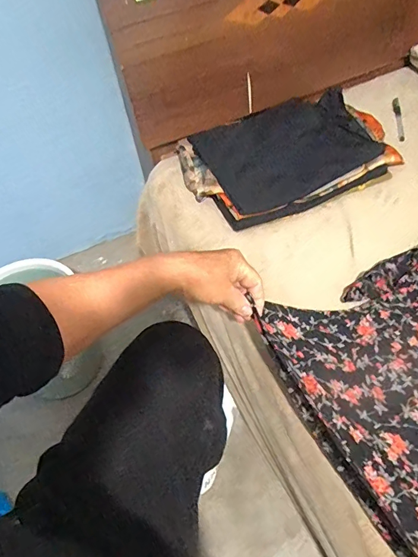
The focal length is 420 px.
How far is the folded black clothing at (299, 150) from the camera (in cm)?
79.8
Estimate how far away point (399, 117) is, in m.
0.877
